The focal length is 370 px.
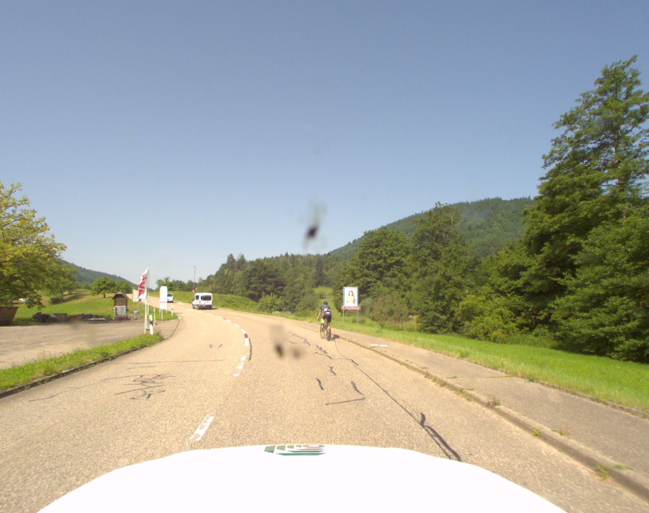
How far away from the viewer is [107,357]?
33.7ft

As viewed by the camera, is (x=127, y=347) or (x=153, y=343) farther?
(x=153, y=343)

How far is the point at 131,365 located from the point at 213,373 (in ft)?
10.2

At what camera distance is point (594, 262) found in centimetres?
2860

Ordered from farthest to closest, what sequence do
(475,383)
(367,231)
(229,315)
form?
(367,231) > (229,315) > (475,383)

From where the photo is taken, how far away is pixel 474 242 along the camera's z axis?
53.5 metres

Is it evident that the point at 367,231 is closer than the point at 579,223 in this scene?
No

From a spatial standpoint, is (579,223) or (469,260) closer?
(579,223)

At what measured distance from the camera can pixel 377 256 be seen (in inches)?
2974

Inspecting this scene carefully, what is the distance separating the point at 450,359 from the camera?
9434mm

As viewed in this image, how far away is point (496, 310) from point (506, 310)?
1101 millimetres

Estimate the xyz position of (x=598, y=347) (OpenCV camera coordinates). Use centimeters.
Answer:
(1796, 609, 2579)

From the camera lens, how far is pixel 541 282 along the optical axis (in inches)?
1389

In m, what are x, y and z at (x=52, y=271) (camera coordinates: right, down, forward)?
(-23.99, 1.21, 30.67)

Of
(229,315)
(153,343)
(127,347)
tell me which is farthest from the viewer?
(229,315)

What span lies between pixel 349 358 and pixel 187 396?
18.1ft

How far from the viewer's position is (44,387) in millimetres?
6754

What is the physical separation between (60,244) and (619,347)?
3929cm

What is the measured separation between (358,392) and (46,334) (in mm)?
19764

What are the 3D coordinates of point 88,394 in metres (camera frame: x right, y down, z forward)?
(-4.35, 2.50, 6.21)

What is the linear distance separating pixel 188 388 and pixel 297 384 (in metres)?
2.09

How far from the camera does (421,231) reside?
52.0 metres

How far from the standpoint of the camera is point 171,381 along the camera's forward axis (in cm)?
741
